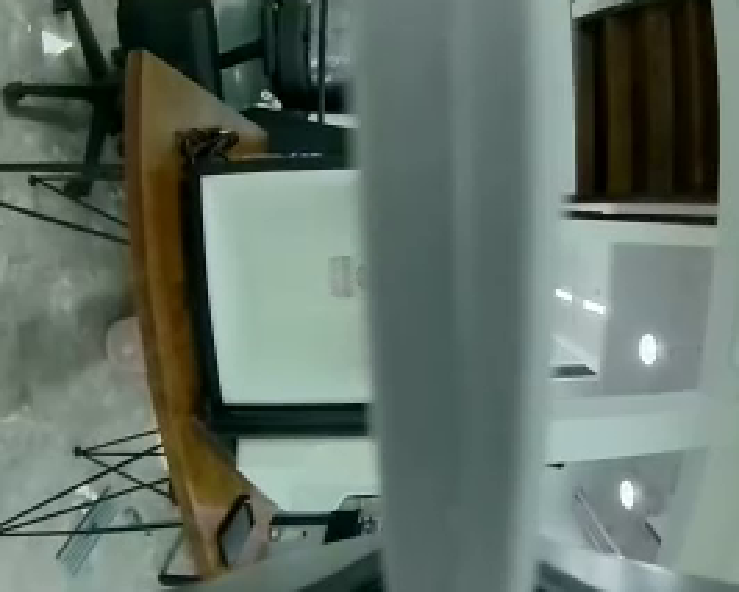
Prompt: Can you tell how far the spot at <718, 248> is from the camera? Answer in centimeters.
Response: Roughly 160.4 cm

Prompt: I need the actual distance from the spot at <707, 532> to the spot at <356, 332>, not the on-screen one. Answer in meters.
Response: Roughly 2.307 m

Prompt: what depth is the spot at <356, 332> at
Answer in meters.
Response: Roughly 0.865 m

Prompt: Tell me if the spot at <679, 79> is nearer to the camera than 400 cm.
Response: Yes

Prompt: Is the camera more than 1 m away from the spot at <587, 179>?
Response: Yes

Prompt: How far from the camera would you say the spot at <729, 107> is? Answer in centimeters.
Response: Roughly 145.0 cm

